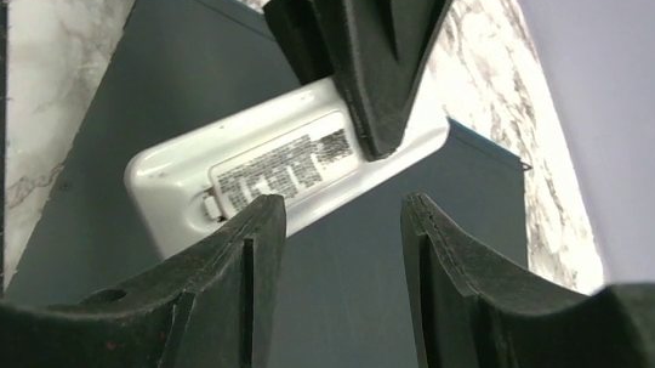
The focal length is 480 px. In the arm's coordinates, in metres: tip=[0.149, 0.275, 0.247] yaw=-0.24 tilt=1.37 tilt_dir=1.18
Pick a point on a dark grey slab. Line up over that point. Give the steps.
Dark grey slab: at (198, 58)
Where the gripper would land: (295, 224)
Offset right in the image ≈ 0.000 m
Offset up in the image ≈ 0.162 m
Image right, in the arm's axes = (cos(yaw), sin(yaw)) = (cos(-0.24), sin(-0.24)) = (0.971, -0.238)
Image up, in the arm's axes = (-sin(yaw), cos(yaw)) = (0.238, 0.971)
Move = offset right · image right + offset up · image up = 0.000 · (0.971, -0.238) + 0.162 · (0.238, 0.971) = (0.039, 0.157) m
Goal = tip + move = (0.149, 0.275) + (0.039, 0.157) = (0.188, 0.432) m
Length of the move = √(0.039² + 0.157²) = 0.162 m
Already lined up (within 0.02 m)? 0.162 ≥ 0.02, so no
